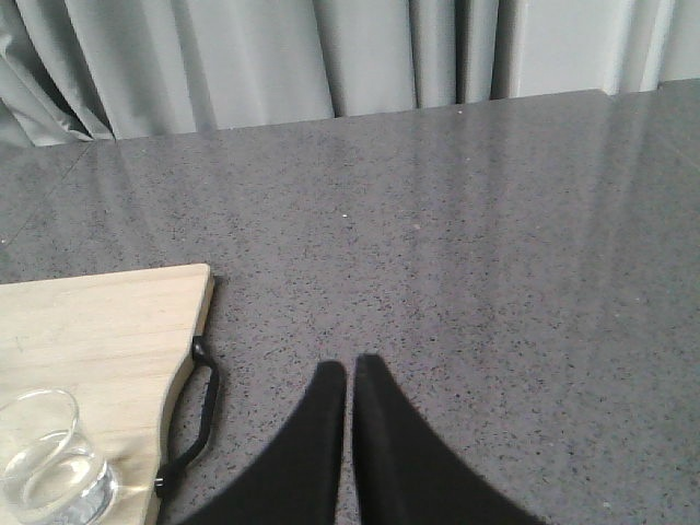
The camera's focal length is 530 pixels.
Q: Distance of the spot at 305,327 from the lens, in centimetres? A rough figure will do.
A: 39 cm.
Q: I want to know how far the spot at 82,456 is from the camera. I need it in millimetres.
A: 294 mm.
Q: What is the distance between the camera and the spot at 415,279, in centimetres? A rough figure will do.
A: 43 cm.
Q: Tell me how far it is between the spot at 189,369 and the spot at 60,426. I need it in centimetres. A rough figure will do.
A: 8 cm.
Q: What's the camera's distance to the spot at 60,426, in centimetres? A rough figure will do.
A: 31 cm.
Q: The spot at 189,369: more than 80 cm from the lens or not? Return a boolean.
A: False
